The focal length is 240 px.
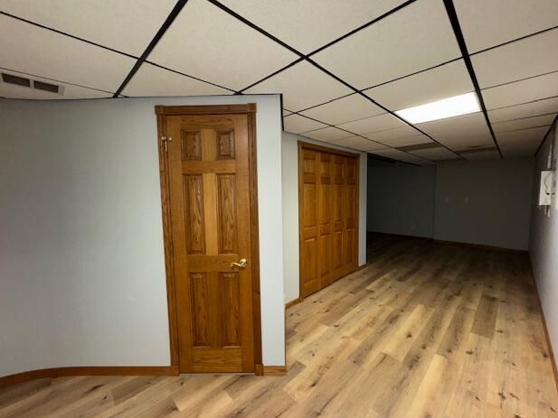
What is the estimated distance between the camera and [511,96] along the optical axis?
1.88 m

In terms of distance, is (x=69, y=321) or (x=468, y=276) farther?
(x=468, y=276)

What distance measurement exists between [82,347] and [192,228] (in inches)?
55.8

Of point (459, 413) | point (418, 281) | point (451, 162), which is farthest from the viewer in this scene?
point (451, 162)

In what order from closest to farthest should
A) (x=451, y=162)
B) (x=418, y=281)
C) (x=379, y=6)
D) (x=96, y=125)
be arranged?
1. (x=379, y=6)
2. (x=96, y=125)
3. (x=418, y=281)
4. (x=451, y=162)

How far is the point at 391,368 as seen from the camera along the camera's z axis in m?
2.14

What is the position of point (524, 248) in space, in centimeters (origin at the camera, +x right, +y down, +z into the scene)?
(592, 96, 582)

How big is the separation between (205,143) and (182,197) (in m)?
0.48

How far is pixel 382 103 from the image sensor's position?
2.08m

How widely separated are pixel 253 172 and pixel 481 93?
1.85 meters

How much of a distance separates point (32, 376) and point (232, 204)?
226 cm

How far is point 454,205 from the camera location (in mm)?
6857

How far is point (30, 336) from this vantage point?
2.06 metres

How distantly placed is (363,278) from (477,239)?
439 cm

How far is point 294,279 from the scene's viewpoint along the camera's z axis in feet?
11.2

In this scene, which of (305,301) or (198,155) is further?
(305,301)

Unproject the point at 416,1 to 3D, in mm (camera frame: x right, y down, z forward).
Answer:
(542, -819, 965)

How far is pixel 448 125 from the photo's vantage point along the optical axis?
2751mm

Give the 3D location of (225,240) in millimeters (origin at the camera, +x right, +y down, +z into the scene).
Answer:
(-441, 264, 2033)

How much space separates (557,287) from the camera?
213 centimetres

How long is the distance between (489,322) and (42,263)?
459 cm

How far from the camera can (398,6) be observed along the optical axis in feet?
3.25

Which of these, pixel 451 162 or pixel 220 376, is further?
pixel 451 162
